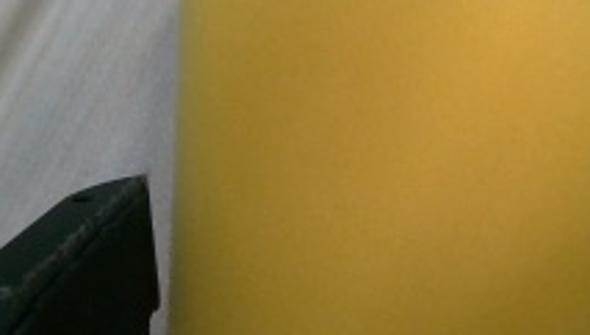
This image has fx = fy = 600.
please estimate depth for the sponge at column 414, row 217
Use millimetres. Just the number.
86
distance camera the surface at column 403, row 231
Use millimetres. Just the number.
86
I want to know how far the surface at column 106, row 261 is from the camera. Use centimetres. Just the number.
8
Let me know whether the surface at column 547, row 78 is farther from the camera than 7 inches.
no
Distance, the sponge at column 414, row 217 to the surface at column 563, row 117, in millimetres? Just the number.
27
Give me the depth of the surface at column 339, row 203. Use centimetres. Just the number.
9
